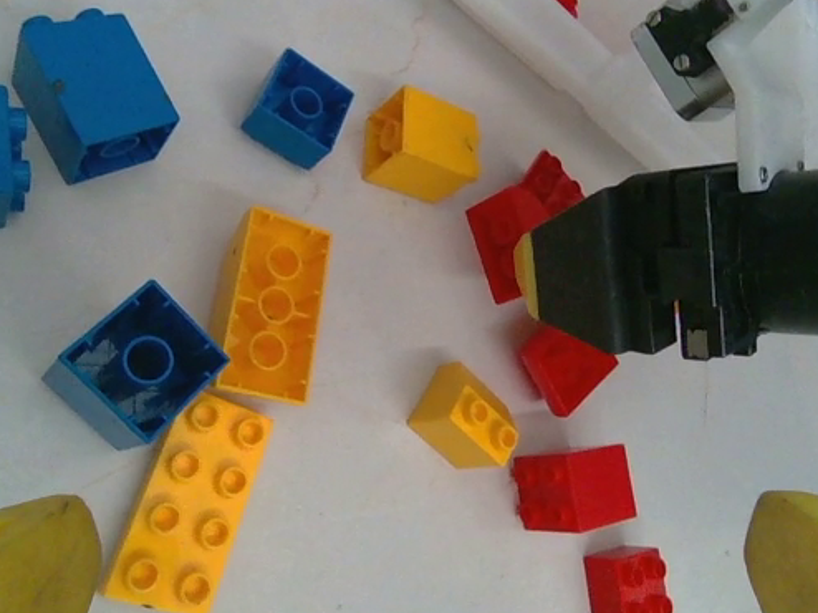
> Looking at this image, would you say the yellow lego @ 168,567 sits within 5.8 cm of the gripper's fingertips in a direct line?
No
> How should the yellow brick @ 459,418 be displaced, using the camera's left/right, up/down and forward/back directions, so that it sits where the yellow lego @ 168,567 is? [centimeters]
Left: 9.0 cm, down: 3.4 cm, back: 5.2 cm
